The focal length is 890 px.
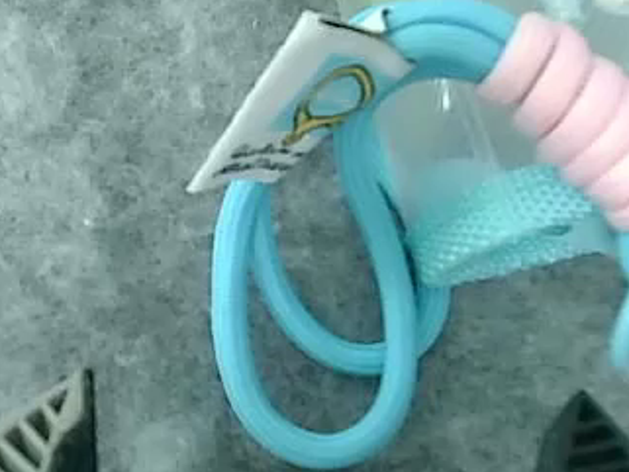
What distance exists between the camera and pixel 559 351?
16.5cm

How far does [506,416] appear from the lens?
16.2cm

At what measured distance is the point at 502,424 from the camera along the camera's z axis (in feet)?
0.530

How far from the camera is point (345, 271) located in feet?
0.544

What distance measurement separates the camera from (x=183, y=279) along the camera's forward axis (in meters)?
0.158

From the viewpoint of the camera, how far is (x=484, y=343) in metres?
0.163

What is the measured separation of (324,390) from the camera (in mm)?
158
